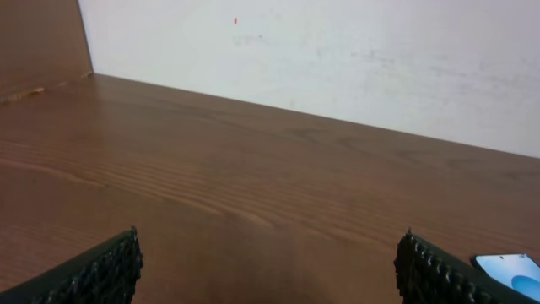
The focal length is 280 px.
### L/R offset to the phone from the tips (meters)?
Right by 0.266 metres.

### If the end effector travels 0.08 metres straight along where it's pointed, does it stop short of the phone?
Yes.

